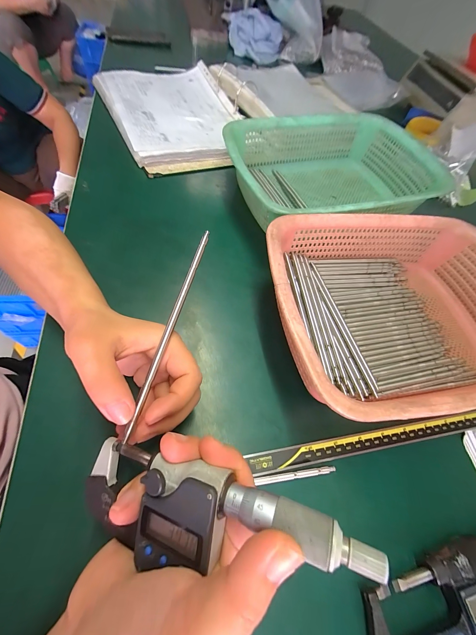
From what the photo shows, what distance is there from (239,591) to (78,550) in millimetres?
149

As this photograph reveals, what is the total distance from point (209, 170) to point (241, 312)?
28.3cm

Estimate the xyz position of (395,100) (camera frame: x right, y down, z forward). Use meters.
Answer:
(0.412, -0.565, 0.646)

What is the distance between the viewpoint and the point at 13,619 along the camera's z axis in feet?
0.475

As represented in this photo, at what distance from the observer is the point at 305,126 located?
1.336 ft

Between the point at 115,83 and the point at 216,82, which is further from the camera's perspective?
the point at 216,82

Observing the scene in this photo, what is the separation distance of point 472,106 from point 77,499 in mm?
869

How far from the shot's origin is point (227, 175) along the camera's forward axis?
16.90 inches

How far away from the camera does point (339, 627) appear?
0.591 ft

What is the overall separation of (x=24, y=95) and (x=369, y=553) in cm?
118.6

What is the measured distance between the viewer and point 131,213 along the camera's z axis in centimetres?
35.1

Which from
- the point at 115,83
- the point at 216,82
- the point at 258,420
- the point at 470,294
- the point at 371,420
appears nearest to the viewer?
the point at 371,420

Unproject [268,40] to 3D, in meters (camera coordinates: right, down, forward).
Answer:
(0.087, -0.799, 0.714)

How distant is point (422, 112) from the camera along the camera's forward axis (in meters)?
0.548

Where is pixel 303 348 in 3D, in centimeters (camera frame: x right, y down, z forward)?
(5.2, 2.5, 19.4)

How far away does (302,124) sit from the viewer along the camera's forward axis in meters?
0.403

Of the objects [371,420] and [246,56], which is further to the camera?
[246,56]

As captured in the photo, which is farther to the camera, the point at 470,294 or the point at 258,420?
the point at 470,294

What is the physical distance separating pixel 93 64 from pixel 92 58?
20 mm

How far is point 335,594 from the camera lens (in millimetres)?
189

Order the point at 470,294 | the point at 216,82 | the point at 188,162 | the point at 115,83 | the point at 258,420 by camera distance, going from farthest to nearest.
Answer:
the point at 216,82, the point at 115,83, the point at 188,162, the point at 470,294, the point at 258,420

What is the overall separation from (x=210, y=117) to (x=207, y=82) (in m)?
0.117

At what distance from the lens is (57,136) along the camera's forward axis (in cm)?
82.1
